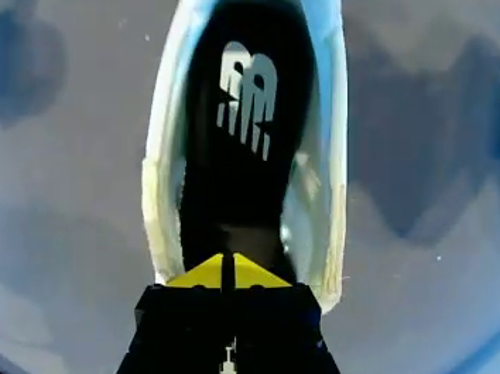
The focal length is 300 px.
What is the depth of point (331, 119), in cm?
10.0
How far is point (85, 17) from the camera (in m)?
0.18
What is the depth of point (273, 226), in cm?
15.2
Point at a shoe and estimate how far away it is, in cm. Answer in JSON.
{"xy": [245, 165], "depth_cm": 14.9}
